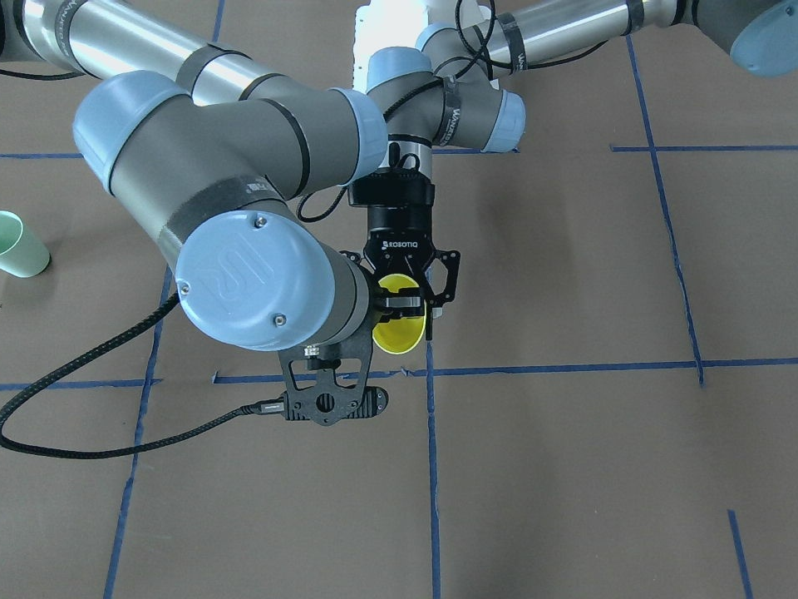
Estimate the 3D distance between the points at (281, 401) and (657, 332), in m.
0.607
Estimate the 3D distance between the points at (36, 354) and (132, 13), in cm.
55.5
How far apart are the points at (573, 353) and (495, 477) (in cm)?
21.4
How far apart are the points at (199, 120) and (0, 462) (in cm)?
68.9
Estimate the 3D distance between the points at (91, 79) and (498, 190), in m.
0.751
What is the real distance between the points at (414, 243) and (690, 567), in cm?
54.6
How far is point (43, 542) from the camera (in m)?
0.726
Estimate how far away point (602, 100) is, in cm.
106.4
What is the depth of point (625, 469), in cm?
78.9
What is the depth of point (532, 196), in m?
0.966
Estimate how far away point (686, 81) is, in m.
1.088
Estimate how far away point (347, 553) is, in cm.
73.3
